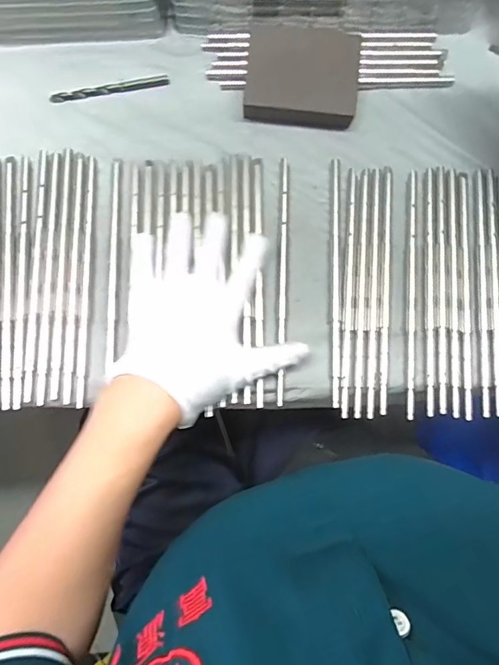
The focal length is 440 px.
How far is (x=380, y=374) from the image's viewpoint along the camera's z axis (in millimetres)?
349

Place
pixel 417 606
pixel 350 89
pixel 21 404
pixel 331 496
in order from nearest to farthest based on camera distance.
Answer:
1. pixel 417 606
2. pixel 331 496
3. pixel 21 404
4. pixel 350 89

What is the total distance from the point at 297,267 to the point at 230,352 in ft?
0.32

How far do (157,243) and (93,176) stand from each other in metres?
0.09

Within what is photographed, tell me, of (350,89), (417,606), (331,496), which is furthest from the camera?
(350,89)

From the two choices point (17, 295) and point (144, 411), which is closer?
point (144, 411)

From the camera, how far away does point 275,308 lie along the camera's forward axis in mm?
361

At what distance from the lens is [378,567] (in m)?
0.20

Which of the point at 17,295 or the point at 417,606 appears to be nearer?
the point at 417,606

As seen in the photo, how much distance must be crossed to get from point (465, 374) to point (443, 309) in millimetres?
55

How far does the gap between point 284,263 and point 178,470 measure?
0.25 meters

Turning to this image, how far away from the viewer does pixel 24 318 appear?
35.0 cm

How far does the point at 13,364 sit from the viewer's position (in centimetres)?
34.3

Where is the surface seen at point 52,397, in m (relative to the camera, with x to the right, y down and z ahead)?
(-0.151, 0.050, 0.340)

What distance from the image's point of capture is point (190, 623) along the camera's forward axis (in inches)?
7.70

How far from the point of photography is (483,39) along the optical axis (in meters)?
0.42

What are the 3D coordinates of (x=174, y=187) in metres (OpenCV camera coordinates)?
(-0.064, -0.123, 0.378)

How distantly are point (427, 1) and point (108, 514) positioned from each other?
19.35 inches

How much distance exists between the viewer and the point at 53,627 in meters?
0.26

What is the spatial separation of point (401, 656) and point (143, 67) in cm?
46.3

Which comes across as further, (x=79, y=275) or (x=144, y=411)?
(x=79, y=275)

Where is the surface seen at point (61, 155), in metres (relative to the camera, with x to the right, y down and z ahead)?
(-0.161, -0.152, 0.382)

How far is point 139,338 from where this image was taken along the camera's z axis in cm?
32.1
